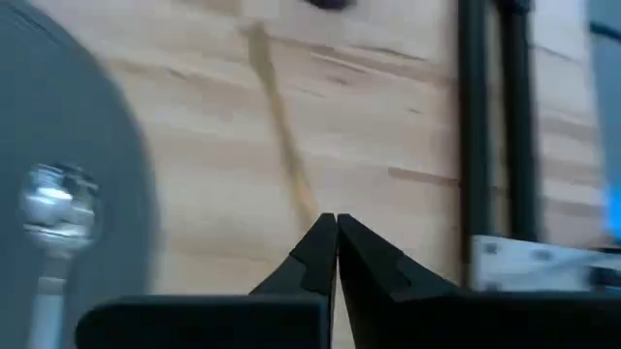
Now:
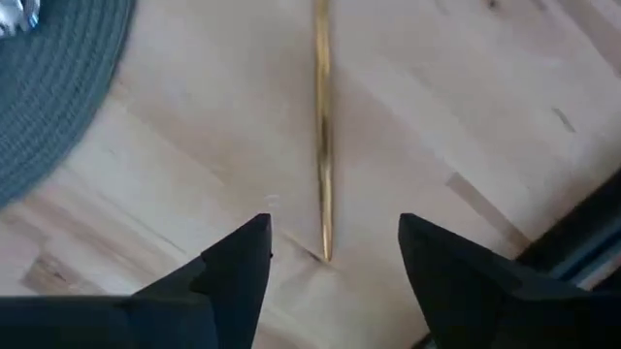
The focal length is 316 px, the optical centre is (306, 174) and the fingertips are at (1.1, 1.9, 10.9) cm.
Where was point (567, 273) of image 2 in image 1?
[483, 183]
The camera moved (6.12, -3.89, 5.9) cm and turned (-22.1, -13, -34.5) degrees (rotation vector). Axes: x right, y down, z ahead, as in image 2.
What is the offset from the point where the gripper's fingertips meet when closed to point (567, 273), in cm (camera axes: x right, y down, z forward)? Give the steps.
In image 1: (483, 183)
Lens distortion: small
Corrected for the turn = (483, 183) rotated by (22.1, 13, 34.5) degrees = (581, 198)
Disparity in y = 198 − 273 = -75 px
Pixels from centre = 198 − 174 = 24 px
Depth = (focal length × move down − pixels from centre × move ahead) / disparity = (316 × (-3.89) − 24 × 5.9) / (-75) = (-1229.24 − 141.6) / (-75) = -1370.84 / (-75) = 18.3 cm
Right of the camera ≈ 15.3 cm
Down from the camera ≈ 5.8 cm
From the fingertips = (right, down, depth) − fingertips = (15.3, 5.8, 18.3) − (1.1, 1.9, 10.9) = (14.2, 3.9, 7.4) cm
Between the fingers? no
